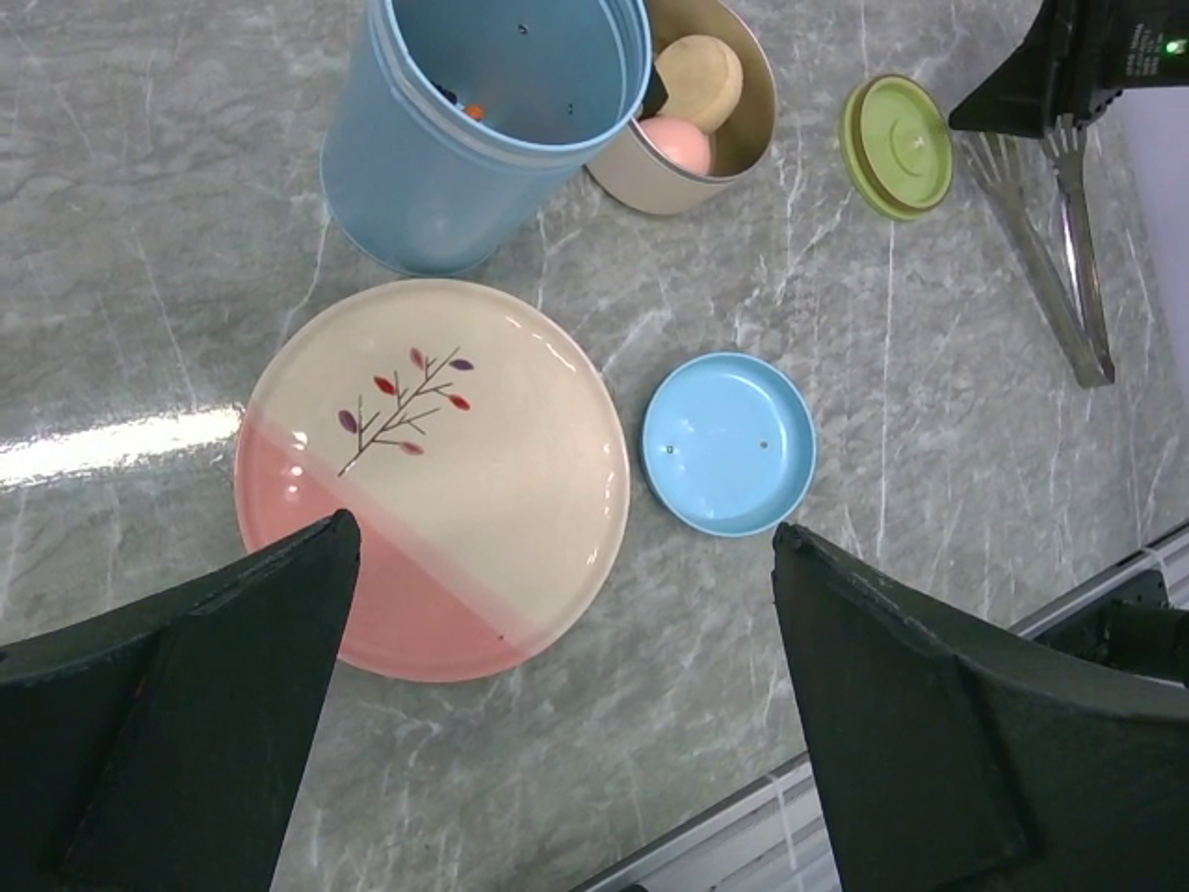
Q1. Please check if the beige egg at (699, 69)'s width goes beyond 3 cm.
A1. yes

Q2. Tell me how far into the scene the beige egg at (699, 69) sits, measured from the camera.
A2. about 43.3 cm

